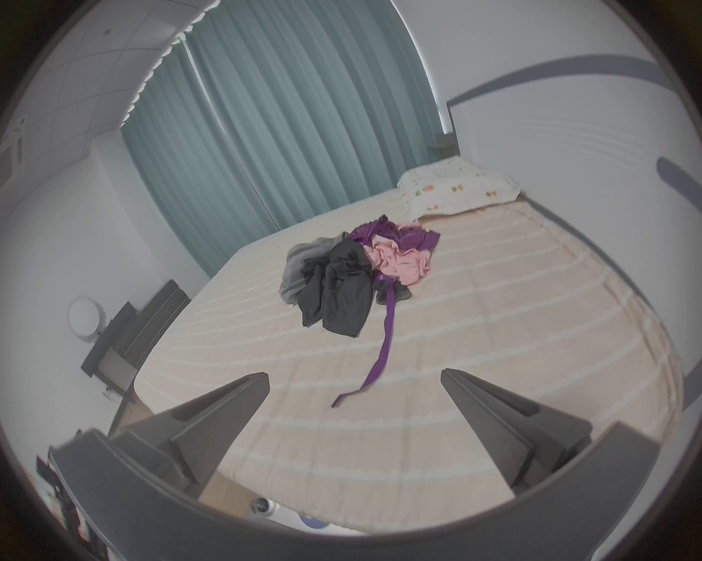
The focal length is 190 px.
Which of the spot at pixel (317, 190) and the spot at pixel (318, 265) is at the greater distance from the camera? the spot at pixel (317, 190)
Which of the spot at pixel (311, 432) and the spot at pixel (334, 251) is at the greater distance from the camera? the spot at pixel (334, 251)
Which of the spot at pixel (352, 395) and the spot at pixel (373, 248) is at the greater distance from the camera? the spot at pixel (373, 248)
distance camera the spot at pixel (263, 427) 29.8 cm
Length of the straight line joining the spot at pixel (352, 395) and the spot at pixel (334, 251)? 39.0 cm
